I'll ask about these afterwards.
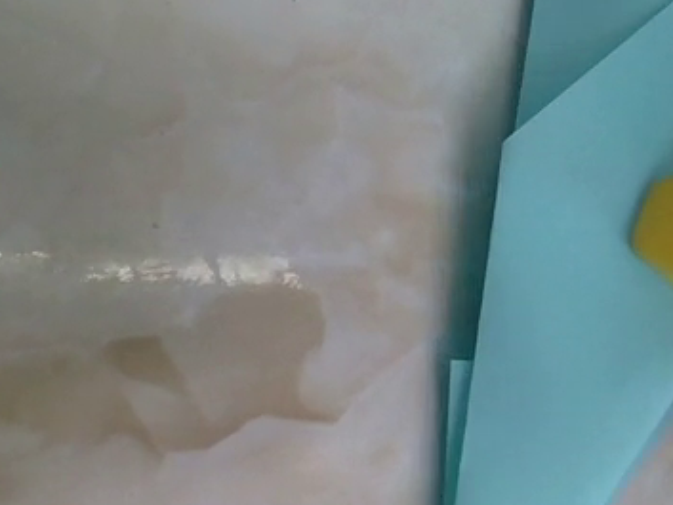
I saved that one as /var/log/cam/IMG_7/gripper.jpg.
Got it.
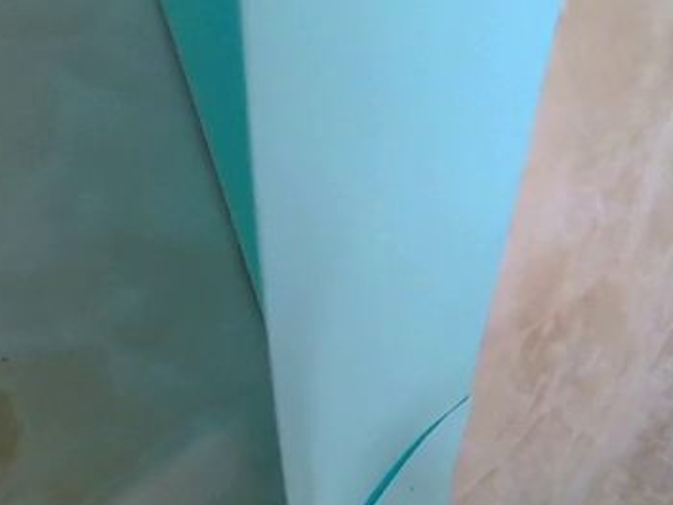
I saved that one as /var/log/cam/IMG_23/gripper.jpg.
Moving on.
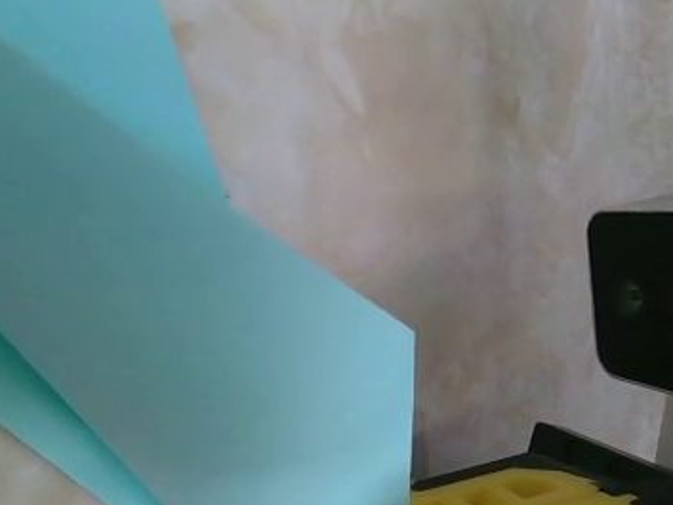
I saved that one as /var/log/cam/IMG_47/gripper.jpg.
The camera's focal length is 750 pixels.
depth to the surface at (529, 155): 0.247 m
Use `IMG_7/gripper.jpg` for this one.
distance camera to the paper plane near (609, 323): 0.154 m
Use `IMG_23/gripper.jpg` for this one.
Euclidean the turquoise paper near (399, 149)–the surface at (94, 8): 0.058 m
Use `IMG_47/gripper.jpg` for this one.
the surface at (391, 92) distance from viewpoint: 0.184 m
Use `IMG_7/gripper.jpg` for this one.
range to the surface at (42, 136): 0.105 m
